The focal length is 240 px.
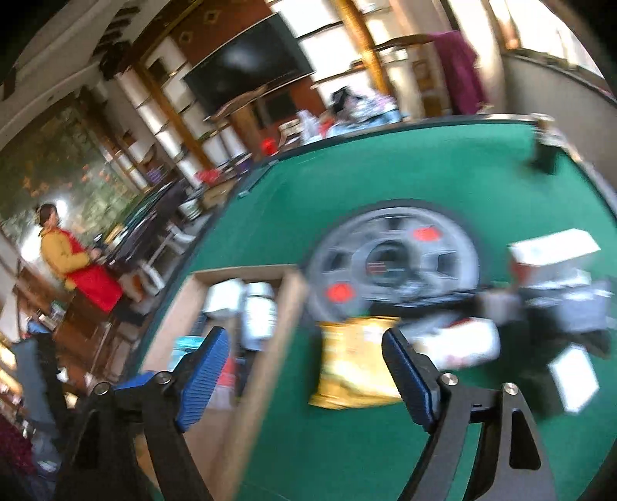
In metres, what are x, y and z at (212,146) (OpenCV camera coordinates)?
(-1.125, -1.441, 2.462)

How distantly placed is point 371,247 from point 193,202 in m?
2.994

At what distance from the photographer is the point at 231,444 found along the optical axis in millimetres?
155

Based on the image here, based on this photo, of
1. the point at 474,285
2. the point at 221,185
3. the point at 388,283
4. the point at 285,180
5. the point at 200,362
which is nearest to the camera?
the point at 200,362

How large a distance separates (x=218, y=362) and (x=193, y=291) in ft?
0.988

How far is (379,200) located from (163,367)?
416 mm

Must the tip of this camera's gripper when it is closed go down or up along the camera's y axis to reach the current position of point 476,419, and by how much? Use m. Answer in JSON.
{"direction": "down", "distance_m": 0.017}

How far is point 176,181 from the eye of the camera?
1633 millimetres

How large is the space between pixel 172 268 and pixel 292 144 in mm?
1765

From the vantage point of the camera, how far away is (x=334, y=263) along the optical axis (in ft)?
0.953

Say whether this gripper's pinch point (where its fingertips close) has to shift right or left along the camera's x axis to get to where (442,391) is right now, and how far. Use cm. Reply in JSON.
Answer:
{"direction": "right", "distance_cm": 4.7}

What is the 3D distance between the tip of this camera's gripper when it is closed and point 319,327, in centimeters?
11.7

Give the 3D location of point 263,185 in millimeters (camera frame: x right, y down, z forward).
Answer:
(-104, -200, 564)

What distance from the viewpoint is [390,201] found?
1.041ft

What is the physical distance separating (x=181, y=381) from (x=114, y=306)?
6.762 ft

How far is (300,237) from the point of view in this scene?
0.355m

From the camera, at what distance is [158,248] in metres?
1.832

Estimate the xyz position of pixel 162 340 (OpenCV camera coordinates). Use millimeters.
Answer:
(-218, 115, 304)

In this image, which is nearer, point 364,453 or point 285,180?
point 364,453

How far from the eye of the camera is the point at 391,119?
1.433m

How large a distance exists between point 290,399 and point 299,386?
0.050ft

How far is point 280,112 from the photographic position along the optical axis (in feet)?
6.436

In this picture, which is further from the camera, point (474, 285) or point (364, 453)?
point (474, 285)

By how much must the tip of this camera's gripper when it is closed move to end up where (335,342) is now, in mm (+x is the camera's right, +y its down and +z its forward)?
(24, 28, 60)

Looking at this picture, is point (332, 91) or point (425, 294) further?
point (332, 91)

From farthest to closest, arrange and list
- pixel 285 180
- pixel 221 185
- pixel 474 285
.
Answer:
1. pixel 221 185
2. pixel 285 180
3. pixel 474 285

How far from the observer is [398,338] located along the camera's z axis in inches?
3.72
